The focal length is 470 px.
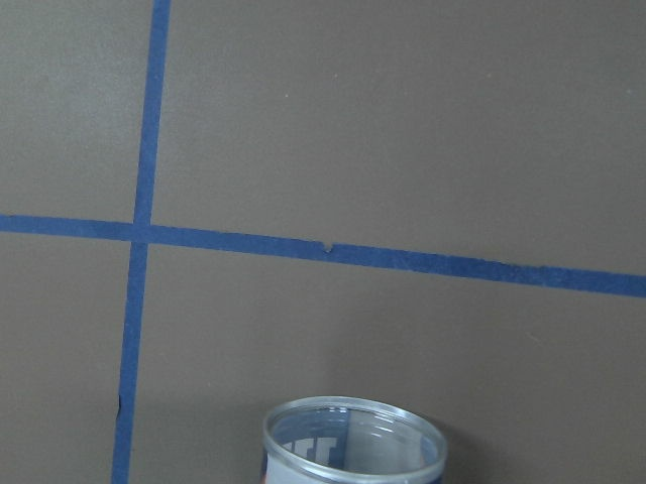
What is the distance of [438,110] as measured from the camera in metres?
0.230

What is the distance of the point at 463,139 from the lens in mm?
228

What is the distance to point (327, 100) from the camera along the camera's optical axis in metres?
0.239

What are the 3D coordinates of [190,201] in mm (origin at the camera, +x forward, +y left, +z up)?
(251, 71, 23)

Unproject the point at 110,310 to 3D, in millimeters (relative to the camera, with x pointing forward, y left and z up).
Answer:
(258, 117, -36)

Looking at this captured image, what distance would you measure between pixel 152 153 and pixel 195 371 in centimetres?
12.0

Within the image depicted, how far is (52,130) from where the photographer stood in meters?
0.264

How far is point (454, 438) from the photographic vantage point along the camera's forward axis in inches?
8.98

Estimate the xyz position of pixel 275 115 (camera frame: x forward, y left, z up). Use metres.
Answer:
(0.244, 0.025, 0.067)

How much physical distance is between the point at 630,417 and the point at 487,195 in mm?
122

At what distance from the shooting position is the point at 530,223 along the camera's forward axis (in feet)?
0.732

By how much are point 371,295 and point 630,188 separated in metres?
0.130

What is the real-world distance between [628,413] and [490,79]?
0.170 metres

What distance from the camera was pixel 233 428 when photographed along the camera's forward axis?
0.808 feet

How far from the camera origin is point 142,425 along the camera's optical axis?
0.255m

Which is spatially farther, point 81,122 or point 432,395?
point 81,122

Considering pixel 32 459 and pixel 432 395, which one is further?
pixel 32 459

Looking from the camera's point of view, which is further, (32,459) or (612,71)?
(32,459)

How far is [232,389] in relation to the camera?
24.6 centimetres

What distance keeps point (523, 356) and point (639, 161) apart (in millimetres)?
105
